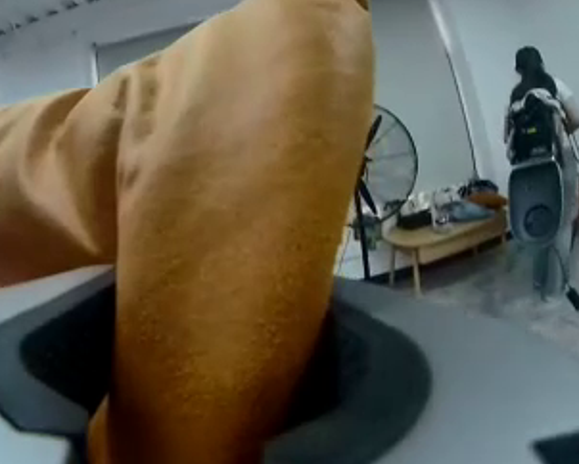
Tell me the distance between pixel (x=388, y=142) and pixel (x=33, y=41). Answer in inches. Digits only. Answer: 130.5
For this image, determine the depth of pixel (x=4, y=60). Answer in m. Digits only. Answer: 1.665
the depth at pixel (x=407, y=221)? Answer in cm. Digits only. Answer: 242.4
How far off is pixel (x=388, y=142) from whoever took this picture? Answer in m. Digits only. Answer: 1.756
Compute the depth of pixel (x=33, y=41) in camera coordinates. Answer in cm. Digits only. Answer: 163.4
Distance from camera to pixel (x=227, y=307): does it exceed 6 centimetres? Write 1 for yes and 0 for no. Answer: 1
